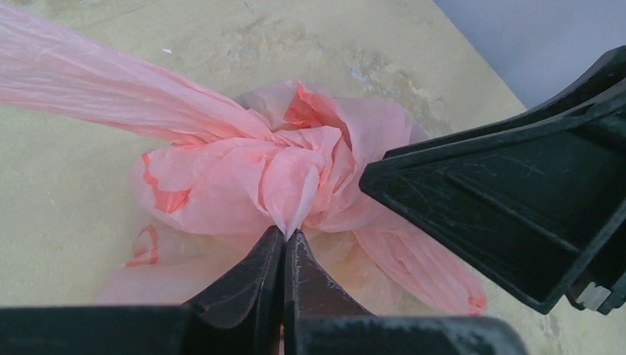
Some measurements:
the depth at the knot at <279, 150>? [m]
Answer:
0.162
What's the z-distance of the point at <21, 292> from the camera? [m]
Answer:
0.227
So how far is the point at <471, 114> from the knot at <279, 150>? [m]
Answer:
0.304
Any idea how far the point at <393, 59> is from the point at <21, 292>? [m]
Answer:
0.361
The point at <393, 59> closer than 0.2 meters to the lens?
Answer:
no
Less than 0.4 meters between the lens and the point at <105, 156>?
Answer:
yes
